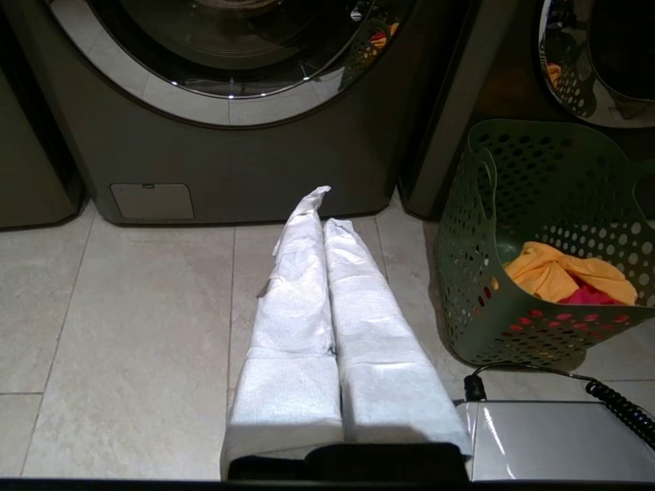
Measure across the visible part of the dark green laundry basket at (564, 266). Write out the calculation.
Actual size ≈ 41.0 cm
Endpoints: (564, 123), (564, 356)
Size in pixels = 356 - 123 = 233 px
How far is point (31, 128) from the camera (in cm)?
76.5
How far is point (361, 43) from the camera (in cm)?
67.2
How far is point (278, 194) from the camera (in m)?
0.912
